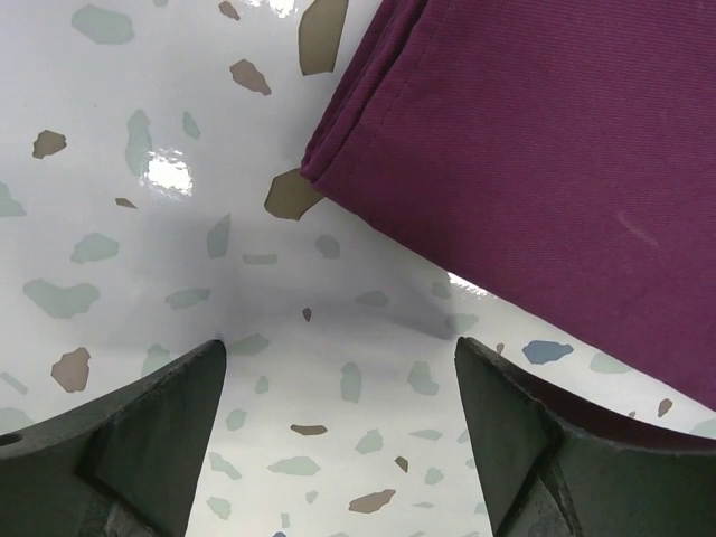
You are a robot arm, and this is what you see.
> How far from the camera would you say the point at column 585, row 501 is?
Close to 6.5 centimeters.
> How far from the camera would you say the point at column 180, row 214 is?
Close to 12.8 centimeters.
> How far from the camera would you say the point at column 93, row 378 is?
Close to 15.2 centimeters.
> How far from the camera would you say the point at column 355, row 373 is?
Close to 16.1 centimeters.
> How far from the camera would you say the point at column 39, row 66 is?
Close to 10.8 centimeters.
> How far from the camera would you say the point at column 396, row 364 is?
Close to 16.1 centimeters.
